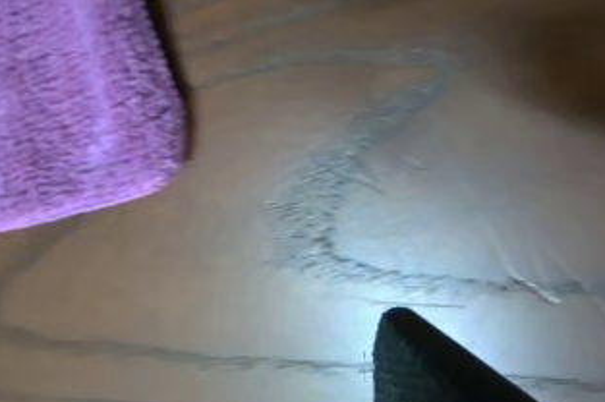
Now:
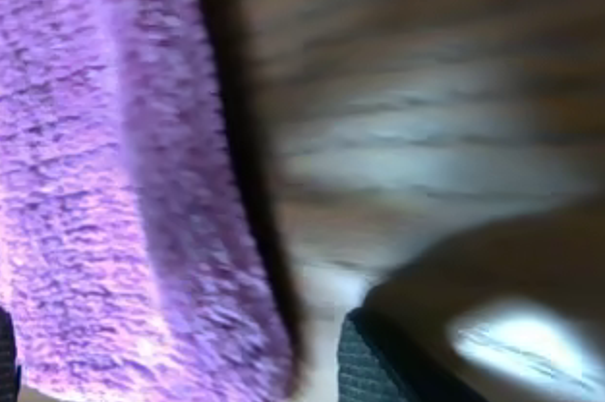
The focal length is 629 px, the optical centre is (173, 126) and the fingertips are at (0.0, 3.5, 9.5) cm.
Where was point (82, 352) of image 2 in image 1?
[46, 175]
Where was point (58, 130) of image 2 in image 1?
[31, 12]
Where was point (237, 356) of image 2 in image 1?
[152, 113]
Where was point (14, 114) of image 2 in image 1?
out of view
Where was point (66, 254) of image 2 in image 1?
[35, 101]
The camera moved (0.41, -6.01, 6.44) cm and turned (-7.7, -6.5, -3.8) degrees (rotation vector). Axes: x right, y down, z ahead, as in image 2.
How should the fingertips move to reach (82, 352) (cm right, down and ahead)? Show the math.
Match in image 1: (46, 175)
Lens distortion: small
Corrected for the turn = (46, 175) rotated by (7.7, 6.5, 3.8) degrees = (119, 84)
Parallax in y = 84 - 352 = -268 px
Pixels from centre = 84 - 126 = -42 px
Depth = (focal length × move down - pixels from centre × move ahead) / parallax = (629 × (-6.01) - (-42) × 6.44) / (-268) = (-3780.29 - (-270.48)) / (-268) = -3509.81 / (-268) = 13.1 cm
Right of the camera = (x - centre x) × depth / focal length = (82 - 173) × 13.1 / 629 = -1.9 cm
Down from the camera = (y - centre y) × depth / focal length = (352 - 126) × 13.1 / 629 = 4.7 cm
From the fingertips = (right, down, depth) - fingertips = (-1.9, 4.7, 13.1) - (0.0, 3.5, 9.5) = (-1.9, 1.2, 3.6) cm
Between the fingers? no
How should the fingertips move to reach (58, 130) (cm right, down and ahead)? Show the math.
Match in image 1: (31, 12)
Lens distortion: small
Corrected for the turn = (31, 12) rotated by (7.7, 6.5, 3.8) degrees = (112, -82)
Parallax in y = -82 - 130 = -212 px
Pixels from centre = -82 - 126 = -208 px
Depth = (focal length × move down - pixels from centre × move ahead) / parallax = (629 × (-6.01) - (-208) × 6.44) / (-212) = (-3780.29 - (-1339.52)) / (-212) = -2440.77 / (-212) = 11.5 cm
Right of the camera = (x - centre x) × depth / focal length = (58 - 173) × 11.5 / 629 = -2.1 cm
Down from the camera = (y - centre y) × depth / focal length = (130 - 126) × 11.5 / 629 = 0.1 cm
From the fingertips = (right, down, depth) - fingertips = (-2.1, 0.1, 11.5) - (0.0, 3.5, 9.5) = (-2.1, -3.4, 2.0) cm
Between the fingers? no
